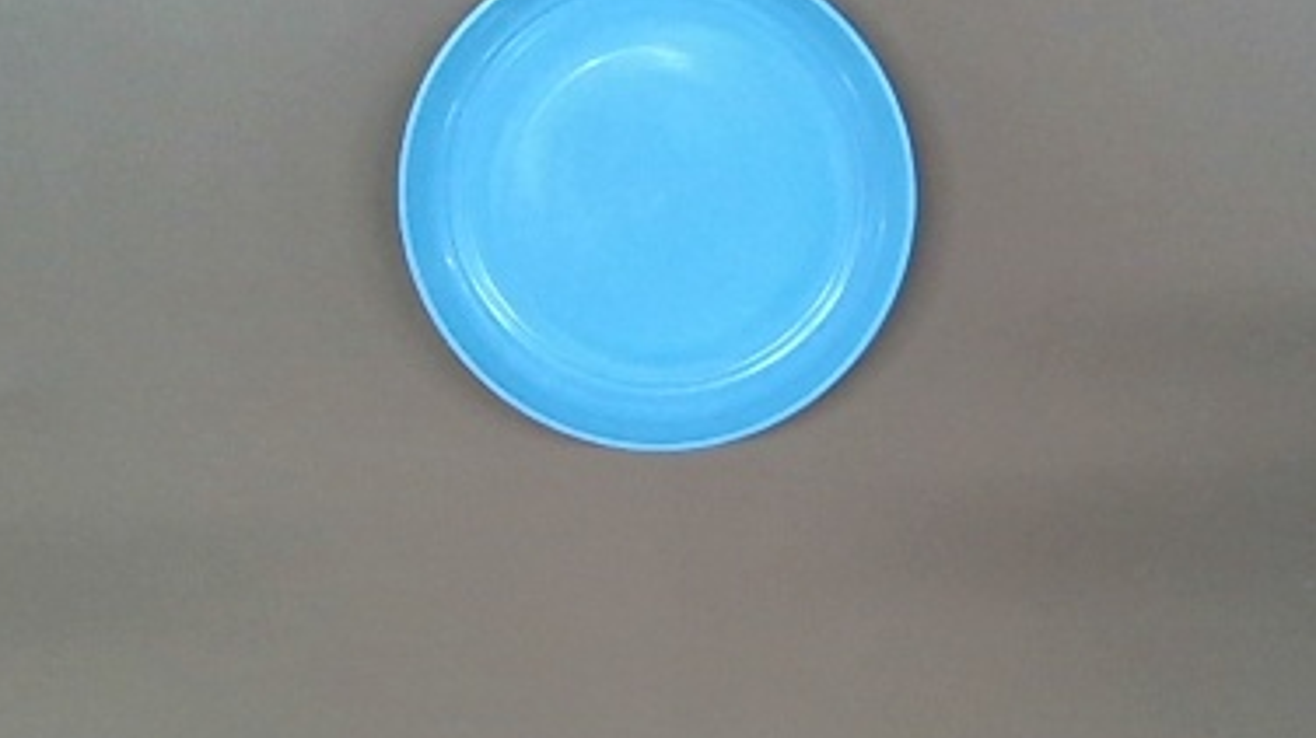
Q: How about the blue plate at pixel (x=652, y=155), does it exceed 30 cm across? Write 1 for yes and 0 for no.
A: 0
